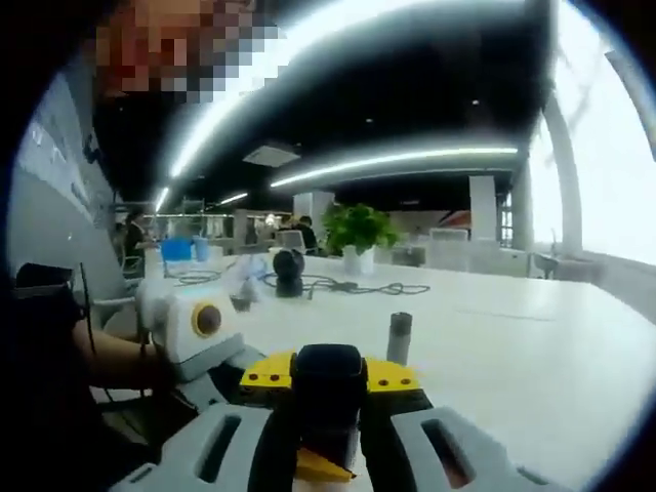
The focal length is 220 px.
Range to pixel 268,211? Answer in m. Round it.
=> 5.10
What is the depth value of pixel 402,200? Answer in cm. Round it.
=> 498
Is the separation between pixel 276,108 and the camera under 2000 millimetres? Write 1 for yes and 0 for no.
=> 0
